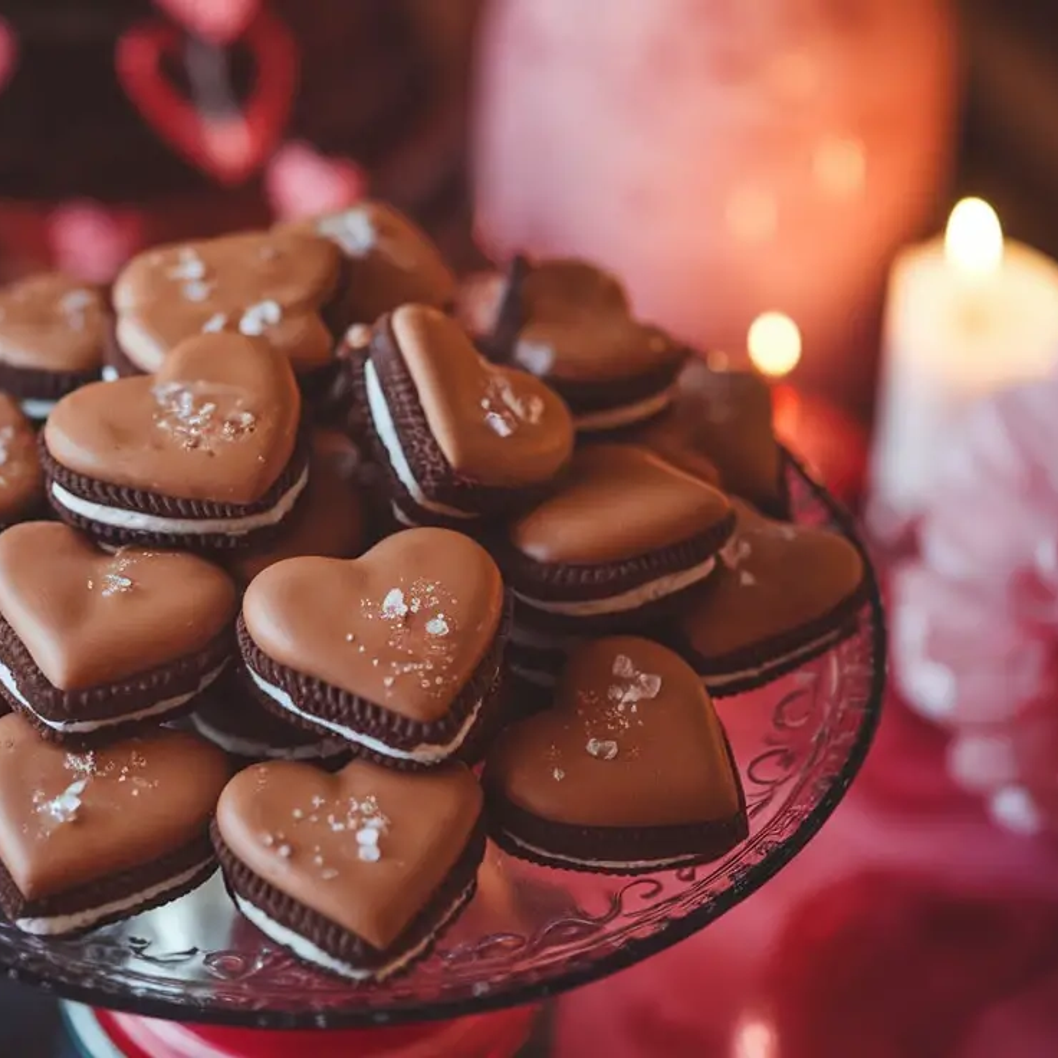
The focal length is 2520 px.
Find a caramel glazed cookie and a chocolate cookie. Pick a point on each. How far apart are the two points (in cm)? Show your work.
Caramel glazed cookie: pixel (181, 449), depth ~ 52.6 cm
Chocolate cookie: pixel (350, 860), depth ~ 48.4 cm
Gap across the image ~ 8.8 cm
Depth gap = 52.6 - 48.4 = 4.2 cm
Straight-line distance = sqrt(gap across the image**2 + depth gap**2) = sqrt(8.8**2 + 4.2**2) = 9.8 cm
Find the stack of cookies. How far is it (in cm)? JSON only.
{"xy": [316, 581], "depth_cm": 51.3}
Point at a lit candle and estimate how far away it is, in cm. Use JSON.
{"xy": [959, 342], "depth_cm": 76.8}
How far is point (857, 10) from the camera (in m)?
0.764
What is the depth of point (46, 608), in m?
0.508
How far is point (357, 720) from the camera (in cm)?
49.8
